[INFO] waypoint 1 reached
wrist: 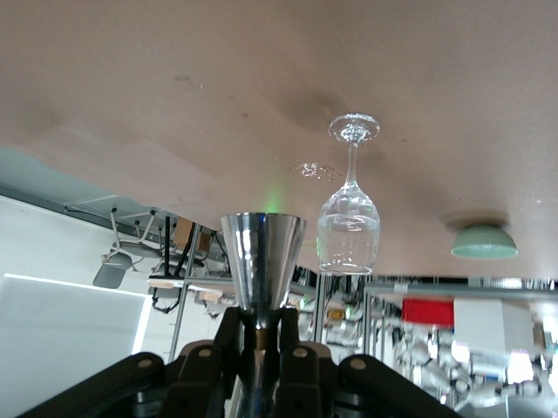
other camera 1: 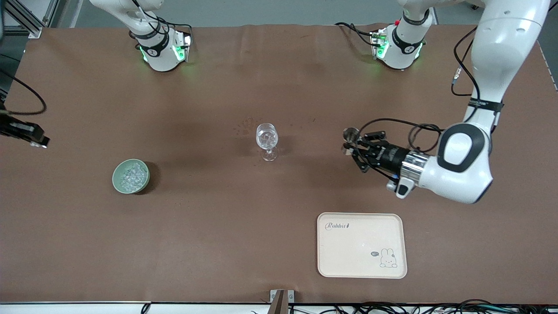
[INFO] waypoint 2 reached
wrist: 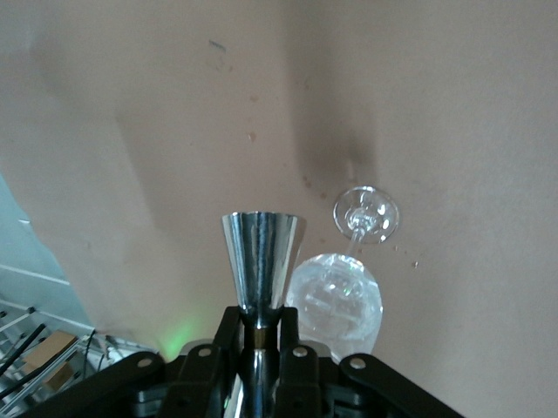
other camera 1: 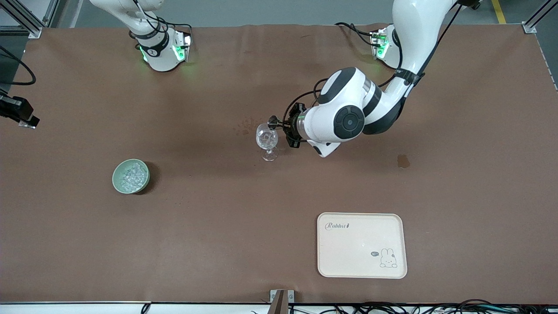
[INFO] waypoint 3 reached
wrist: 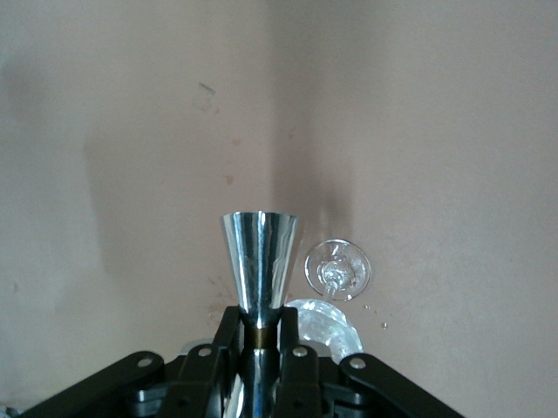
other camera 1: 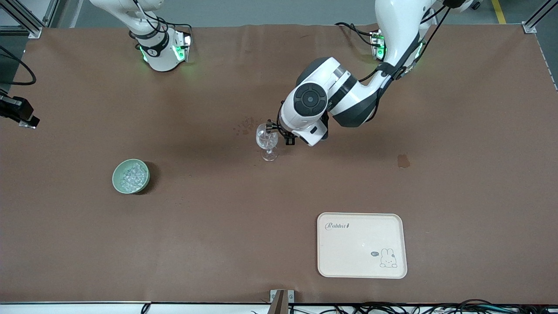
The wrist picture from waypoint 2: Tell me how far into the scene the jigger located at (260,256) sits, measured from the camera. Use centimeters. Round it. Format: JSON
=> {"value_cm": 14}
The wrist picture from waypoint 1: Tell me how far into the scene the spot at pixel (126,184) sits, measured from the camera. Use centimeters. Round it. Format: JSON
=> {"value_cm": 77}
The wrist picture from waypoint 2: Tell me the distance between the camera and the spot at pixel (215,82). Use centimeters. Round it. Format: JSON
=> {"value_cm": 35}
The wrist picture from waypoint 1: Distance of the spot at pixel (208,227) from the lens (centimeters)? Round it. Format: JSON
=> {"value_cm": 106}
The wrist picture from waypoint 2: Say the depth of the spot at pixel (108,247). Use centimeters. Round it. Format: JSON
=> {"value_cm": 59}
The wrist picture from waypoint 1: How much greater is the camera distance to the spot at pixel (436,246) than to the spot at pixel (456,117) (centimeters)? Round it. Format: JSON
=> {"value_cm": 58}
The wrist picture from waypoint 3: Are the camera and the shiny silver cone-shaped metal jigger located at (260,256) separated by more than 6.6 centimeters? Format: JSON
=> {"value": true}
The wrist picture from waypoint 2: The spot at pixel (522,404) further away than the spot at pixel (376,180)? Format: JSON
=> {"value": true}
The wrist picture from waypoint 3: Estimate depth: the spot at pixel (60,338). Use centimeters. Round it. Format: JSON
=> {"value_cm": 53}
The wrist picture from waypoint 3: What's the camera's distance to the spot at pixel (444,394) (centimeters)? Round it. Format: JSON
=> {"value_cm": 36}
